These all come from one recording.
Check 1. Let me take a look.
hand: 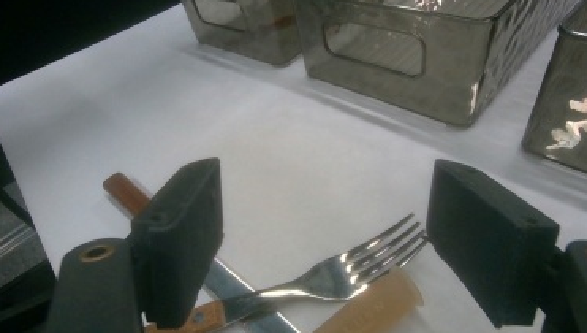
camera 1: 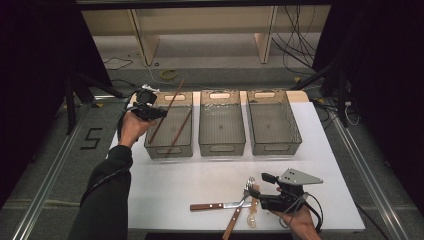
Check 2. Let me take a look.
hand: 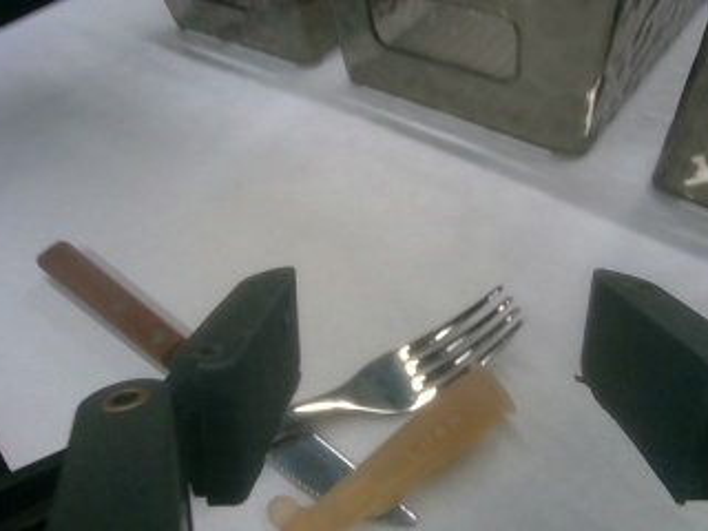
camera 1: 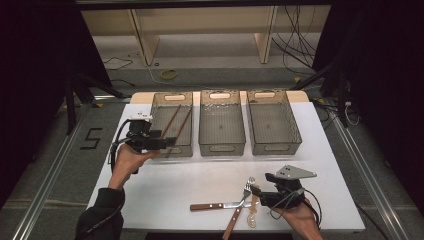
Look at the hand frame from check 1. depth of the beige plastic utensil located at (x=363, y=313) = 5.8 inches
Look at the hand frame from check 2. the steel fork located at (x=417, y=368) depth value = 6.8 inches
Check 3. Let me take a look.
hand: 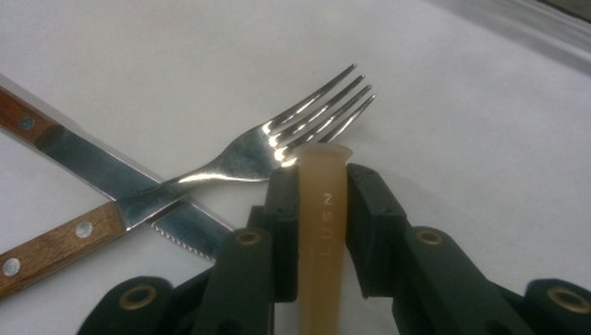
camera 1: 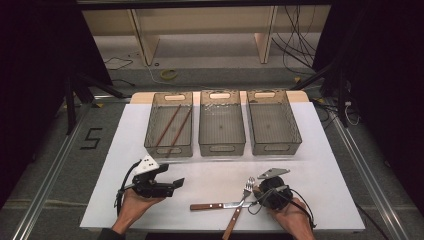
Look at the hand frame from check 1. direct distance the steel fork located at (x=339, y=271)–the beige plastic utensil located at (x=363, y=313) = 1.2 inches
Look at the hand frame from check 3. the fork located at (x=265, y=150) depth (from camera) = 4.9 inches
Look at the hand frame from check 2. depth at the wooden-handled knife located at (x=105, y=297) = 8.5 inches
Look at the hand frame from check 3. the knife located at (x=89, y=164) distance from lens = 4.9 inches
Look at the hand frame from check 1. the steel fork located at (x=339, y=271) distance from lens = 7.0 inches
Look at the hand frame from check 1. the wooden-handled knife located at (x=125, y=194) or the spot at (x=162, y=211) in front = the spot at (x=162, y=211)
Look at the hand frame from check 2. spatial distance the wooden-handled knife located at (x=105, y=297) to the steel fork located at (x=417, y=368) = 5.5 inches
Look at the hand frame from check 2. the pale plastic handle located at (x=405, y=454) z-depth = 5.6 inches
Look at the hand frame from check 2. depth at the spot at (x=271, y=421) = 3.3 inches
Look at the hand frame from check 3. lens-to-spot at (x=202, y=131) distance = 5.1 inches
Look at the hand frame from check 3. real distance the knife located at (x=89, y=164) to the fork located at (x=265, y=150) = 2.9 inches
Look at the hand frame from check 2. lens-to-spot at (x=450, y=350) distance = 6.8 inches
